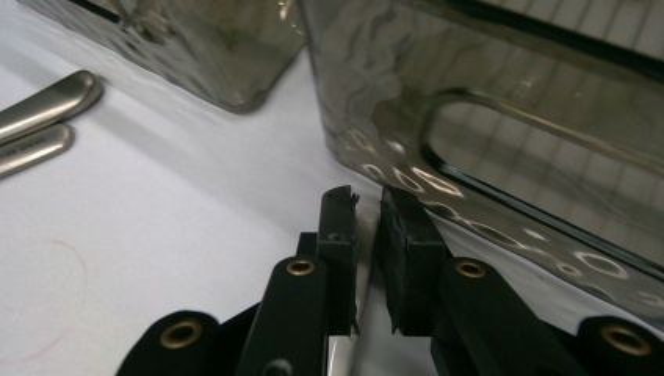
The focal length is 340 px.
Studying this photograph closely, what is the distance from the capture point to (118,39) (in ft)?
0.431

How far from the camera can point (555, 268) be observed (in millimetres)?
98

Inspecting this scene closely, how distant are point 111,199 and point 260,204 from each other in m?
0.057

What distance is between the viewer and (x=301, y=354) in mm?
47

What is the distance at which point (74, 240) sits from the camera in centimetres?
12.0

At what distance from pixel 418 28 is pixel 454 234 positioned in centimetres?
7.4

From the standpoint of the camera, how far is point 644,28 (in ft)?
0.433

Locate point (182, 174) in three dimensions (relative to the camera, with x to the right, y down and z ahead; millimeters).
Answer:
(-55, -5, 126)

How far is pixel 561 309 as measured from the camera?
0.324ft

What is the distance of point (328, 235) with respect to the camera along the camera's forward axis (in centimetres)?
7.1

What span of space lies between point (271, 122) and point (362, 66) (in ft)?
0.220

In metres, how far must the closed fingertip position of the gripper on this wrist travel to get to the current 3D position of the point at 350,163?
0.016

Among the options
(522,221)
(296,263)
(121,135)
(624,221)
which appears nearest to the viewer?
(296,263)

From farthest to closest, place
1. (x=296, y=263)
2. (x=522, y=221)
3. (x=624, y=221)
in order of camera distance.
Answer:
(x=624, y=221), (x=522, y=221), (x=296, y=263)

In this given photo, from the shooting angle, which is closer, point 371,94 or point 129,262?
point 371,94

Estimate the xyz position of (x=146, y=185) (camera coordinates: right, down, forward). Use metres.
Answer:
(-0.068, -0.001, 0.125)

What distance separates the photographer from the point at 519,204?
8.1cm

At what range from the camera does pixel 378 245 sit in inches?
3.58

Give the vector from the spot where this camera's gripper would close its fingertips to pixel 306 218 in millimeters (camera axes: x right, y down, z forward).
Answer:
(-17, 4, 3)

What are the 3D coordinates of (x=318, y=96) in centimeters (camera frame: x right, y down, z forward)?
(-0.3, -2.4, 9.1)

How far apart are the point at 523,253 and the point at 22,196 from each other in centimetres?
17.7

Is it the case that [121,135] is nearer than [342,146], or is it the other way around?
[342,146]

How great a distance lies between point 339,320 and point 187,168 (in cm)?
8.7

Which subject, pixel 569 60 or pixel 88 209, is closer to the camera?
pixel 569 60

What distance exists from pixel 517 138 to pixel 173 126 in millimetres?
129

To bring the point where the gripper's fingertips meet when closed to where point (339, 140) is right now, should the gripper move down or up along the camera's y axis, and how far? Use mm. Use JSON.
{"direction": "up", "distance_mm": 21}

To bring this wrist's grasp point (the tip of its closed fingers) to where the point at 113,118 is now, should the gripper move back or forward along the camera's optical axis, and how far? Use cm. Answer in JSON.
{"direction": "forward", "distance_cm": 2.6}
